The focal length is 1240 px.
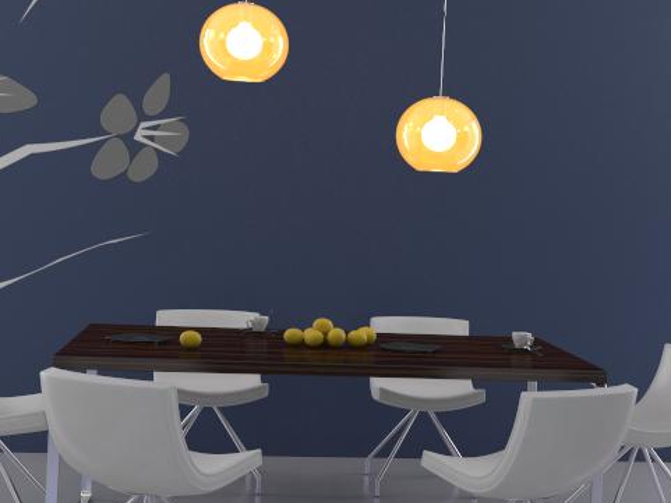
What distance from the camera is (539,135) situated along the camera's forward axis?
6.71 meters

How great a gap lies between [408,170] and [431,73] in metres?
0.54

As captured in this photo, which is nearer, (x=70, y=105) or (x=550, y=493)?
(x=550, y=493)

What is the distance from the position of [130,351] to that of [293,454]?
7.16ft

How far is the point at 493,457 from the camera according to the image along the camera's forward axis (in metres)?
4.49

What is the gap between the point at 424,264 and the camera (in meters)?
6.70

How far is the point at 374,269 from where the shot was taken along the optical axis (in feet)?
21.9

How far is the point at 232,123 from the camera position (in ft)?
21.6

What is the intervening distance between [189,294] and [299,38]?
4.85 feet

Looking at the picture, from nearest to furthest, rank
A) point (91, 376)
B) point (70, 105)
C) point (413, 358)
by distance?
point (91, 376) < point (413, 358) < point (70, 105)

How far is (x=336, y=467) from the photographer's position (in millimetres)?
6463

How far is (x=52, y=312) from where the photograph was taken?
6.56 m

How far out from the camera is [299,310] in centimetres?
666

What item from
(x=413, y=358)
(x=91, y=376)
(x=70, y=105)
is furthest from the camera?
(x=70, y=105)

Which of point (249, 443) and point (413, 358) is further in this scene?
point (249, 443)

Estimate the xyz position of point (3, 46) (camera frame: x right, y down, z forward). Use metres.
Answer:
(-1.69, -1.05, 6.48)

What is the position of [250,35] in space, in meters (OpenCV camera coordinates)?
(-0.33, -0.85, 4.89)

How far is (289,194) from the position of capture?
6.63 m

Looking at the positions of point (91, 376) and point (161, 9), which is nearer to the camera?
point (91, 376)

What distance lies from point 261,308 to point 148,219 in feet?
2.47

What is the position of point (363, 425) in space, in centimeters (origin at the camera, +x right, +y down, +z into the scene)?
(15, 94, 671)

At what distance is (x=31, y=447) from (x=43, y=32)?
214cm

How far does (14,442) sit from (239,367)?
8.09 feet
